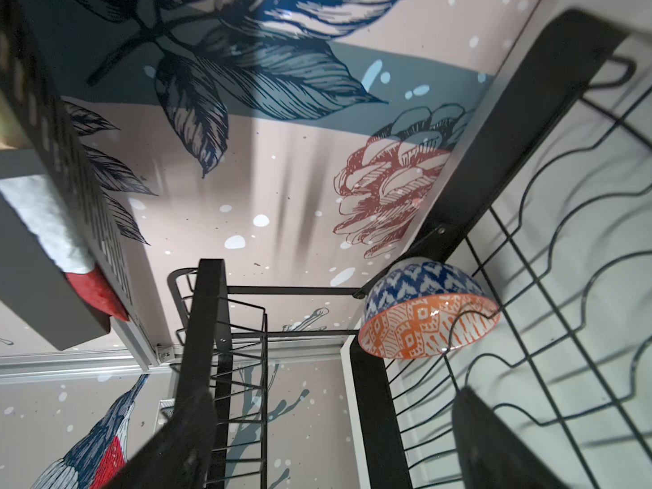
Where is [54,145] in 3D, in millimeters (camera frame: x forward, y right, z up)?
(183, -162, 56)

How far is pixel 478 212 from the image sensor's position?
9.88 inches

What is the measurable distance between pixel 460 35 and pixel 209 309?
305mm

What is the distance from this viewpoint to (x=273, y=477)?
24.38 inches

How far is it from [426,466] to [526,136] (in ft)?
1.081

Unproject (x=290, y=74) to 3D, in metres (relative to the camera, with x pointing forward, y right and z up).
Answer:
(0.286, -0.033, 0.154)

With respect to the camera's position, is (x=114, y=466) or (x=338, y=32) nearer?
(x=338, y=32)

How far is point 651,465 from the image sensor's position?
149 mm

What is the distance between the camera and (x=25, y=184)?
0.158 m

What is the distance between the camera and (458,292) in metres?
0.213

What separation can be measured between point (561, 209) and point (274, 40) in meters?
0.258

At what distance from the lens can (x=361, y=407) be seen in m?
0.406

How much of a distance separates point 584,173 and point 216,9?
0.952 feet

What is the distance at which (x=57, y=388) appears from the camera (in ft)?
2.061

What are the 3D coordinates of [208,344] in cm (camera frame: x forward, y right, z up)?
(19.0, -7.2, -5.7)

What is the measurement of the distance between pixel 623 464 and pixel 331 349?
0.633 meters

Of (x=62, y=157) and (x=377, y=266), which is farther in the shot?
(x=377, y=266)

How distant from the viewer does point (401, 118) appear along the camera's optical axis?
1.078ft

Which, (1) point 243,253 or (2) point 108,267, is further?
(1) point 243,253

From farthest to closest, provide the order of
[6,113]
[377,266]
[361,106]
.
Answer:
[377,266] → [361,106] → [6,113]

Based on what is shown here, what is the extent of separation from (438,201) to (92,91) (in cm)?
32.8

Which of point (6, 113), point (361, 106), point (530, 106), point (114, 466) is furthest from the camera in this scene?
point (114, 466)

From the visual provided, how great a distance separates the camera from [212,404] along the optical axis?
9.6 cm
